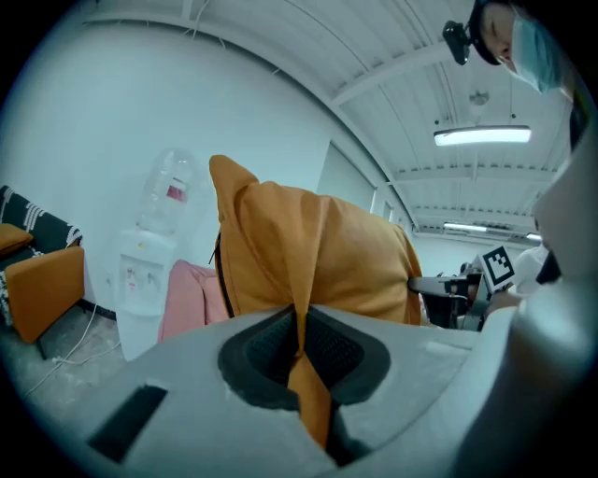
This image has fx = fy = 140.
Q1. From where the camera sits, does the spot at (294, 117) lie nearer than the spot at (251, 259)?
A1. No

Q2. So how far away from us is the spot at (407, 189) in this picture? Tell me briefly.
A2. Looks like 268.3 cm.

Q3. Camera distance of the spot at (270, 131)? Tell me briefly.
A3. Approximately 111.9 cm.

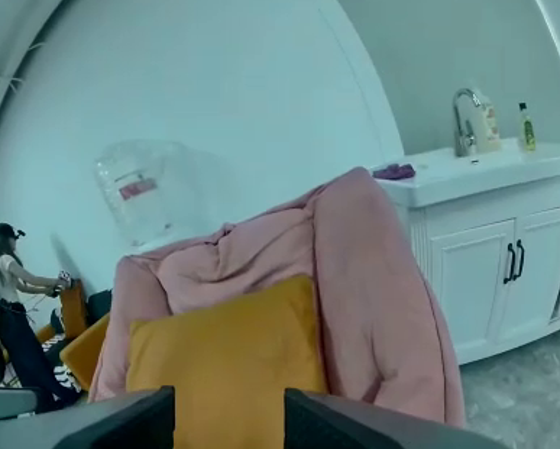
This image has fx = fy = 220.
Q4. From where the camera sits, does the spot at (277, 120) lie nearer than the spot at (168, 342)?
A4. No

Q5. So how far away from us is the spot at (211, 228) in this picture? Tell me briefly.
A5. Looks like 111.5 cm.

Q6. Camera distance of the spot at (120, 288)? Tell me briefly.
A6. Approximately 42.1 cm.

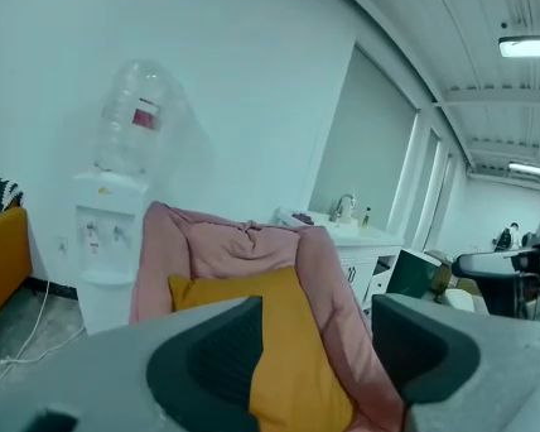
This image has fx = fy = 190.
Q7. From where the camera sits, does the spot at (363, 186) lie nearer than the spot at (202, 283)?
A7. No

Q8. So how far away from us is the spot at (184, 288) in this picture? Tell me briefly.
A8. Looks like 42.7 cm.

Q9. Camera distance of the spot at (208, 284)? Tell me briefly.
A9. Approximately 45.9 cm.

